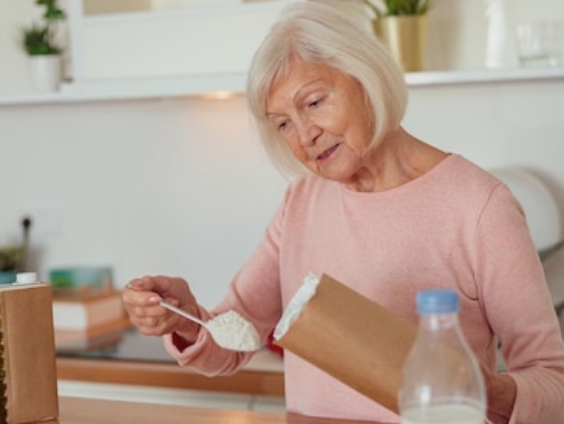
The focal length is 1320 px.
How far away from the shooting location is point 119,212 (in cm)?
386

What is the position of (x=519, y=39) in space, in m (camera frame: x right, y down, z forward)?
(0.56, -0.41, 3.13)

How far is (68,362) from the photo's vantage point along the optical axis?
323 centimetres

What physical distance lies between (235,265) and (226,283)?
7 centimetres

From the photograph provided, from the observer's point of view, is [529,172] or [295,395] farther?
[529,172]

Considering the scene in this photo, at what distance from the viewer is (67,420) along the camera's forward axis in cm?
211

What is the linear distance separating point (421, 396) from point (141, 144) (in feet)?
8.24

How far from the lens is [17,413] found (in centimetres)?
207

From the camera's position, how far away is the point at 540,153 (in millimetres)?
3280

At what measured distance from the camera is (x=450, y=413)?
1.39 m

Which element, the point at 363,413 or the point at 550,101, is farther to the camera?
the point at 550,101

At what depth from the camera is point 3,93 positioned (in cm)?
379

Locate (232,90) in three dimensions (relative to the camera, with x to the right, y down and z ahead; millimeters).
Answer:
(-121, -297, 3232)

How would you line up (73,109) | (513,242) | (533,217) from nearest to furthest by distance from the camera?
(513,242) < (533,217) < (73,109)

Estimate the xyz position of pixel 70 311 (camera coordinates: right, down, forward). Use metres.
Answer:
(-0.57, 0.27, 3.57)

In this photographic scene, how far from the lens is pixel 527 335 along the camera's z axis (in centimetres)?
191

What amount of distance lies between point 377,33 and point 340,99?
1.24m

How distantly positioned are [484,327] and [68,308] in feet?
5.87

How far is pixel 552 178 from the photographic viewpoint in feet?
10.7

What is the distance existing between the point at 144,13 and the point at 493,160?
96 cm

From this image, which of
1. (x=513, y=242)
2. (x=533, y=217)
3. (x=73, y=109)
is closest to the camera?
(x=513, y=242)

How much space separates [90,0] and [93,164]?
62 centimetres

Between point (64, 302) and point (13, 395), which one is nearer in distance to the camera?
point (13, 395)
